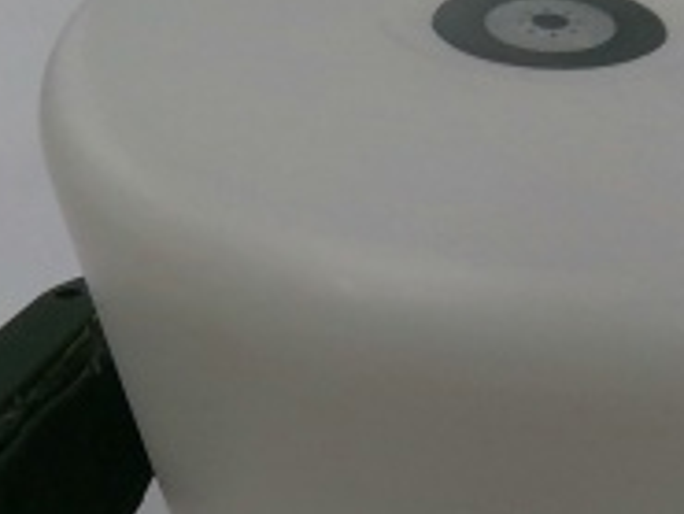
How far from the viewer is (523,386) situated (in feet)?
0.142

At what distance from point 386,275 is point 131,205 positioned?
0.059 feet

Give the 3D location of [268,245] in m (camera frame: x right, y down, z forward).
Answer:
(-0.004, -0.001, 0.048)

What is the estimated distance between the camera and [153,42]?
0.066m

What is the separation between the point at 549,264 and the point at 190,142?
0.025 m

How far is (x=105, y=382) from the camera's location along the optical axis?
0.265 ft

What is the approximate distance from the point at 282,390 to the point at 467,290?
14mm

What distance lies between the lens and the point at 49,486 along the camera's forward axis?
0.075 meters

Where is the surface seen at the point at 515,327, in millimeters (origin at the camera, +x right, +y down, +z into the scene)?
(9, 4, 43)

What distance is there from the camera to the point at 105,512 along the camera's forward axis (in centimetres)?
8.3

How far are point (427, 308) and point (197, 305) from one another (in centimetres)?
1.5

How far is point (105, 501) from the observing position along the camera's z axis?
83mm

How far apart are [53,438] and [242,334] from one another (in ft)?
0.113

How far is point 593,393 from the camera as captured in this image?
0.140 feet

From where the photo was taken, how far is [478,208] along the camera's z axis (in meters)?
0.048

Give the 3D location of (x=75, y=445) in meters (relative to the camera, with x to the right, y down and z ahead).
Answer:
(-0.025, 0.018, 0.078)

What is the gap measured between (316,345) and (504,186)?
1.5 cm

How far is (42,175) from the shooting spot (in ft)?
0.912
